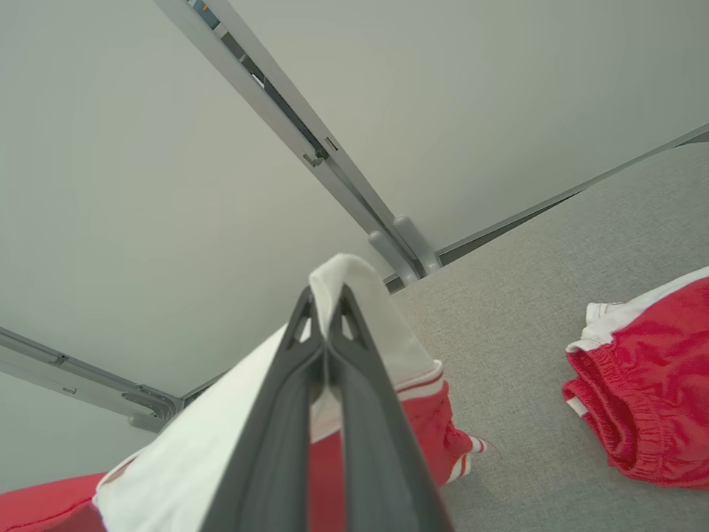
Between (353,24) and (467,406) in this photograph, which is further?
(353,24)

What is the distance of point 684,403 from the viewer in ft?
0.949

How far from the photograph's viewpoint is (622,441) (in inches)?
11.67

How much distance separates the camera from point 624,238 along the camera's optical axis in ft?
1.454

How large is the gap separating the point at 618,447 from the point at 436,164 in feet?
1.996

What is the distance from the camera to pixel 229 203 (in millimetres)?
785

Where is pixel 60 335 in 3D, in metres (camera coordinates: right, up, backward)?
(-0.869, -0.207, -0.978)

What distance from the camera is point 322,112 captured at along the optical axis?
2.247ft

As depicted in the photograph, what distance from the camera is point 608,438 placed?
0.311m

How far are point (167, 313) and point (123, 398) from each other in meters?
0.393

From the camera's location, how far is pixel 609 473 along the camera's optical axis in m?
0.325

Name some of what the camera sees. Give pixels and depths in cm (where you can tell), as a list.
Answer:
- white sleeve (187,459)
- shorts (682,383): 29.9 cm

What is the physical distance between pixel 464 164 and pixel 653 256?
1.465ft

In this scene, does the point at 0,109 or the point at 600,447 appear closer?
the point at 600,447

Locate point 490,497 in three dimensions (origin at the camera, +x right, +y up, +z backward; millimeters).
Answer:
(128, -220, -358)

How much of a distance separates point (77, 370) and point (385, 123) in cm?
114.3

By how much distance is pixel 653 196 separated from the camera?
460 mm
